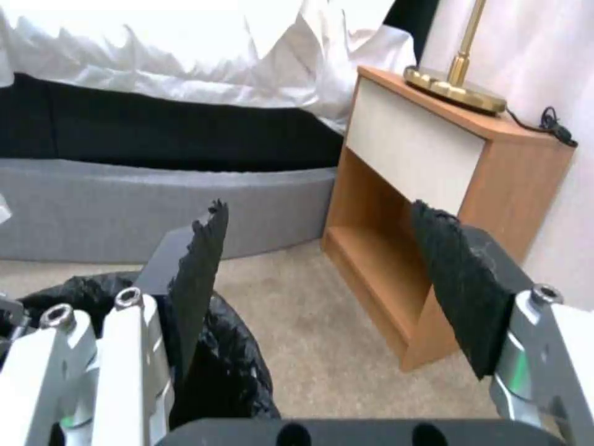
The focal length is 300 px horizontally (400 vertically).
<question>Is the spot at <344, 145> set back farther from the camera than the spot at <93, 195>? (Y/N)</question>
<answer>Y</answer>
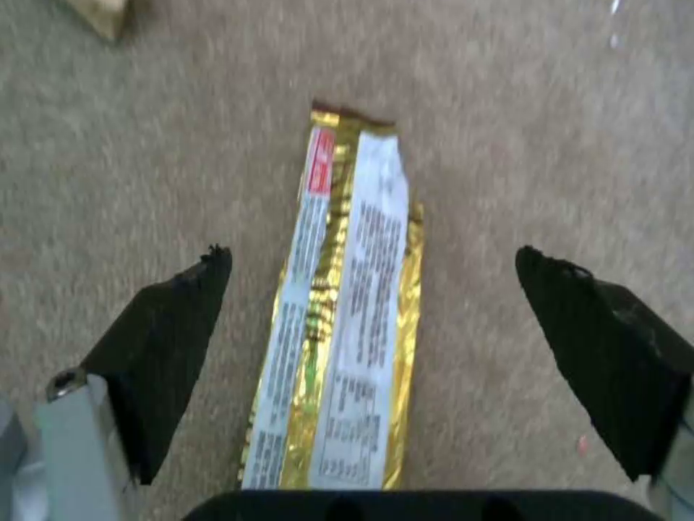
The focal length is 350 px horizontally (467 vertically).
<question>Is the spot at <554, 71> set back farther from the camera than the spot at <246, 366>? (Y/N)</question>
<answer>Y</answer>
